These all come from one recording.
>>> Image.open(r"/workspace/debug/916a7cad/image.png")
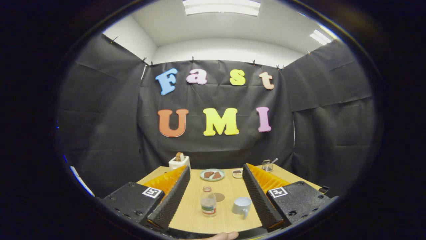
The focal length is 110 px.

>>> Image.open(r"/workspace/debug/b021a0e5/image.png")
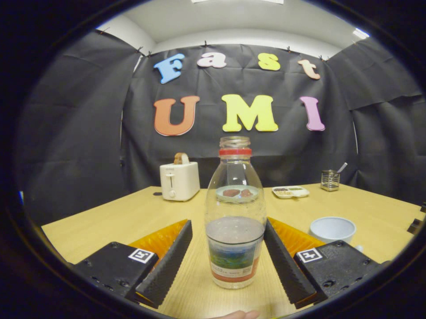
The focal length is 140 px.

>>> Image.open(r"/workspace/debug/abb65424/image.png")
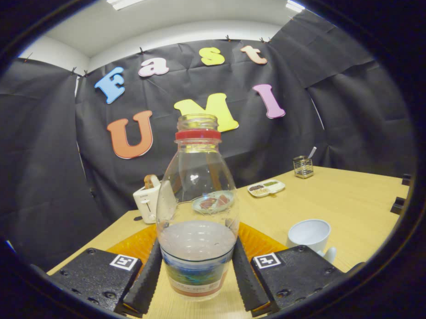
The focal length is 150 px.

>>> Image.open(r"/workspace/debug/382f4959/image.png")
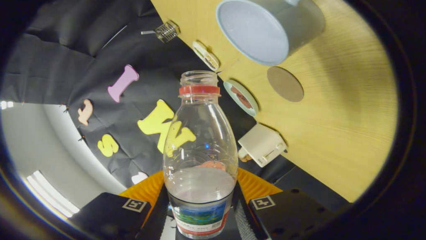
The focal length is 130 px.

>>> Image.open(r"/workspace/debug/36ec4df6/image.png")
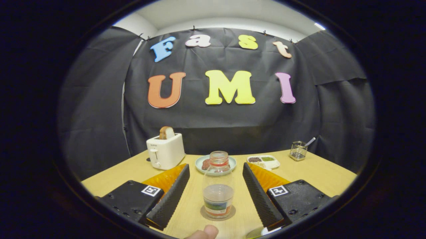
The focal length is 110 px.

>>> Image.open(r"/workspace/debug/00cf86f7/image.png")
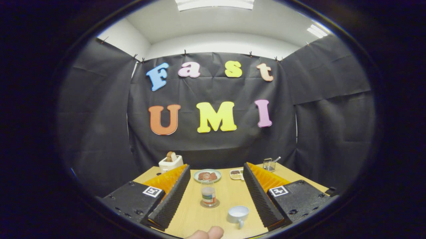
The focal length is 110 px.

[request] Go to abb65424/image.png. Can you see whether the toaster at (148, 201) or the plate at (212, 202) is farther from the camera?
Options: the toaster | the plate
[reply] the toaster
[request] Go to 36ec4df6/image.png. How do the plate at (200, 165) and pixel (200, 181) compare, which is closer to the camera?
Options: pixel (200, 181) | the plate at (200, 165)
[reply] pixel (200, 181)
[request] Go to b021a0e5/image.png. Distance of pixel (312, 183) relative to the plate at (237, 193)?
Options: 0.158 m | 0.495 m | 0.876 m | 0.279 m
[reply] 0.876 m
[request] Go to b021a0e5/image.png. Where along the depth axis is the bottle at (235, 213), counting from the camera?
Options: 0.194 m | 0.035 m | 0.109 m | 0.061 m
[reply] 0.109 m
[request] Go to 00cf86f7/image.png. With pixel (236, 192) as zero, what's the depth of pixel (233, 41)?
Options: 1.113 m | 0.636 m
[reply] 0.636 m
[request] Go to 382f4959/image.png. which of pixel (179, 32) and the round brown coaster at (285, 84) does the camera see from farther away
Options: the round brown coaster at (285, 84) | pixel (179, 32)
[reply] pixel (179, 32)
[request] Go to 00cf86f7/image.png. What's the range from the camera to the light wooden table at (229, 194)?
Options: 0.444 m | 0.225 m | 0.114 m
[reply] 0.444 m
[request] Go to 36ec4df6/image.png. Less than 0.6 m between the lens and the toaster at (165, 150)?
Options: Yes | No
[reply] Yes
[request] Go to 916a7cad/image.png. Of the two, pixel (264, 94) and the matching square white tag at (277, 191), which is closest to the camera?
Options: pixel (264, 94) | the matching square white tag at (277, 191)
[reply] the matching square white tag at (277, 191)
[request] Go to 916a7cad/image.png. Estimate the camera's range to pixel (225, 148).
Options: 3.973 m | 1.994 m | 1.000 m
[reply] 1.000 m
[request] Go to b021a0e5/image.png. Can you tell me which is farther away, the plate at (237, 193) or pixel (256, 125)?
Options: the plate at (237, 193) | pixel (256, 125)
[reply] pixel (256, 125)
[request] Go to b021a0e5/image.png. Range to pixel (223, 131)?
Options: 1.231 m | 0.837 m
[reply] 0.837 m
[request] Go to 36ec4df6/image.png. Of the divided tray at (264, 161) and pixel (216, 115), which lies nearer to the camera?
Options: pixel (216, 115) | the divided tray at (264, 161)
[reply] the divided tray at (264, 161)
